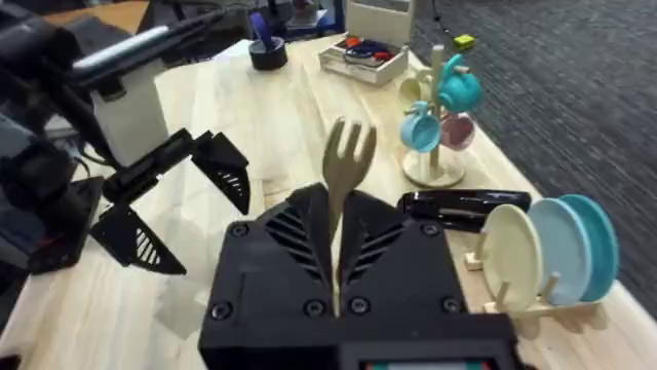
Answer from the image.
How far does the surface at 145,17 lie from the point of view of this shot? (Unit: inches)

60.9 inches.

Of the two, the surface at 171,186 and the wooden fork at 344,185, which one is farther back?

The surface at 171,186, I'd say.

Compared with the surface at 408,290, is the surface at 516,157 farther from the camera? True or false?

true

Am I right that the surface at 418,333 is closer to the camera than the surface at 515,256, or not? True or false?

true

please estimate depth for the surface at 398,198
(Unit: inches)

About 22.9 inches from the camera.

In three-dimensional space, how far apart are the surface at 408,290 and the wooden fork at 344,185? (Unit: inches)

Straight line: 3.2 inches.

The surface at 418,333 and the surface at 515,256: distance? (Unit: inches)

That's roughly 13.9 inches.

